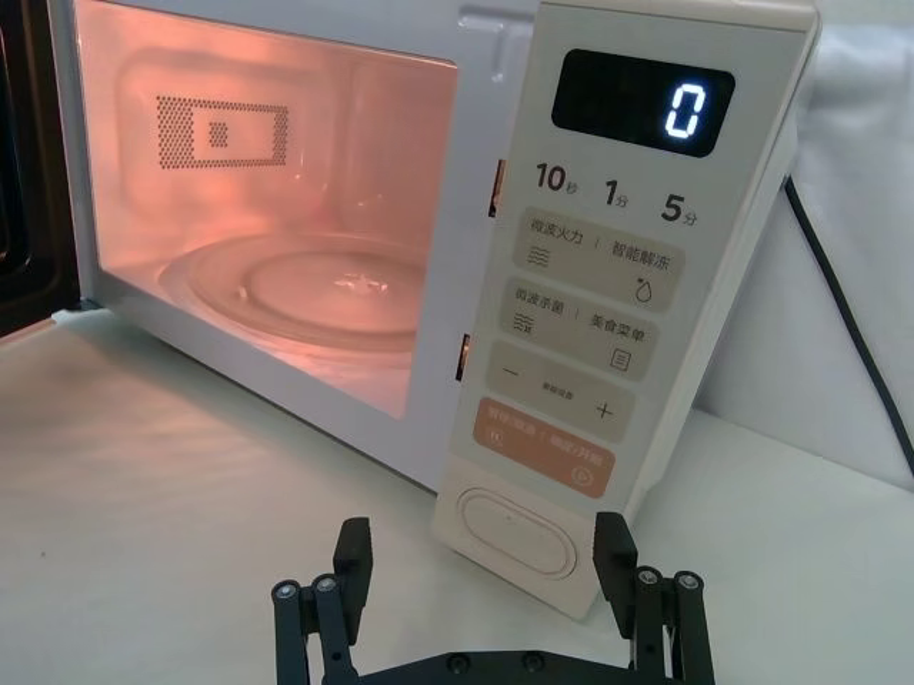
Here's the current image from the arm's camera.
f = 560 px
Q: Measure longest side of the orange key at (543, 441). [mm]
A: close to 59 millimetres
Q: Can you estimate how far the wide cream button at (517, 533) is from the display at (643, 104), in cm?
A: About 17.5 centimetres.
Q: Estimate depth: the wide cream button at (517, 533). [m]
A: About 0.246 metres from the camera.
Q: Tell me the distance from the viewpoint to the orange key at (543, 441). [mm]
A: The orange key at (543, 441) sits about 225 millimetres away.
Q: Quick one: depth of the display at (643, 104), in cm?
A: 17.2 centimetres.
